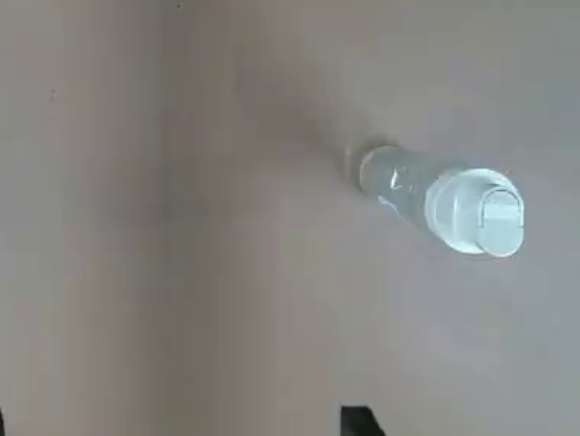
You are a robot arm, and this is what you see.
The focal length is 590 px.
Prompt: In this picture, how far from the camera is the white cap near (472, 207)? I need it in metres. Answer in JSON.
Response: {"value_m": 0.385}

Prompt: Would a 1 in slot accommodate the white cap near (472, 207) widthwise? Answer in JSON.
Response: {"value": false}

